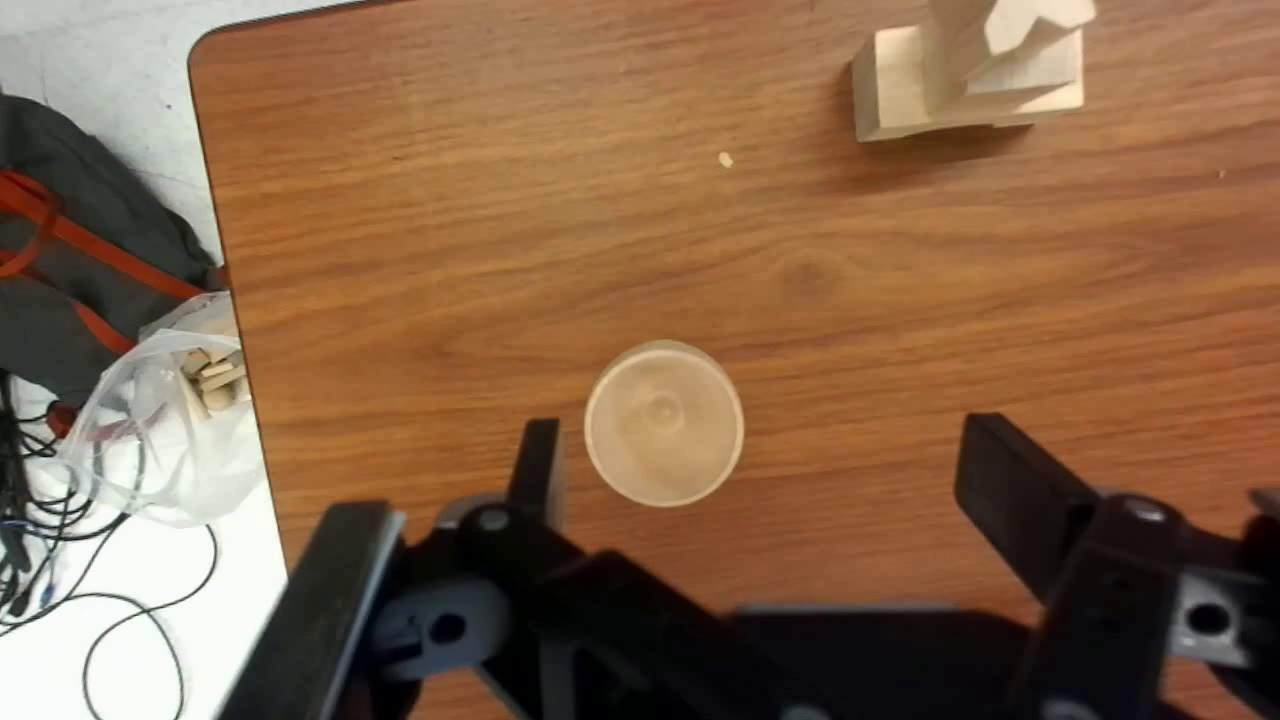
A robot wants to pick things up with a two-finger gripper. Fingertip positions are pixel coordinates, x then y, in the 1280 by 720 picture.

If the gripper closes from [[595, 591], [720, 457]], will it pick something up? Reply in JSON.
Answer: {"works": false, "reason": "finger_hits_object"}

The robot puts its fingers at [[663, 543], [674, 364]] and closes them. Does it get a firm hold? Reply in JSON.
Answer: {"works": false, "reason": "finger_hits_object"}

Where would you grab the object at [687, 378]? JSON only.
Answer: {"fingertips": [[563, 392], [770, 431]]}

